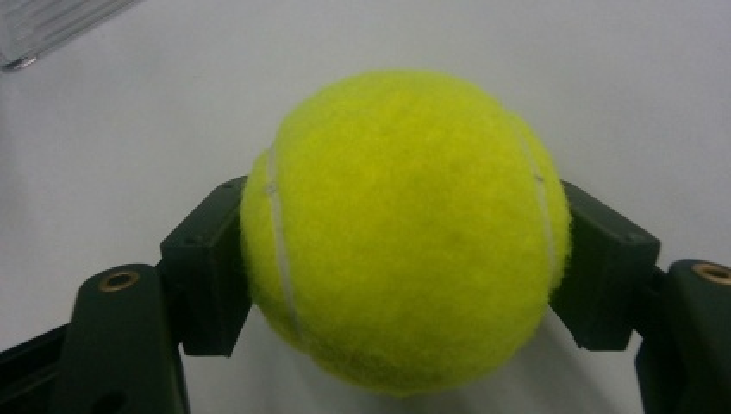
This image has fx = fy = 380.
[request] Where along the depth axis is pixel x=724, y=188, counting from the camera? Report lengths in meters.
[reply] ~0.111m
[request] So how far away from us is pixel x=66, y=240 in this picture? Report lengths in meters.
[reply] ~0.135m
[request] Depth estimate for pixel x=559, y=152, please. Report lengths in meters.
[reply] ~0.123m
